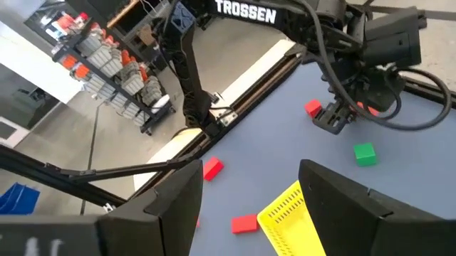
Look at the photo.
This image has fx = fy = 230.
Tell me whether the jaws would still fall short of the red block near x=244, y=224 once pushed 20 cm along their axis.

Yes

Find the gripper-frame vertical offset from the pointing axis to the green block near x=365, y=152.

Shift 12.6 cm down.

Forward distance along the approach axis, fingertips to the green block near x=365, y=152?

About 27.3 cm along the axis.

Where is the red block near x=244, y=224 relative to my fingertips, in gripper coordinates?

It's 2.2 cm right, 29.8 cm down and 28.4 cm forward in the gripper's frame.

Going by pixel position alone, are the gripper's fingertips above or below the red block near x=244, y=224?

In the camera image, the gripper's fingertips are above the red block near x=244, y=224.

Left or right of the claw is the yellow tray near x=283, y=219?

Easy: right.

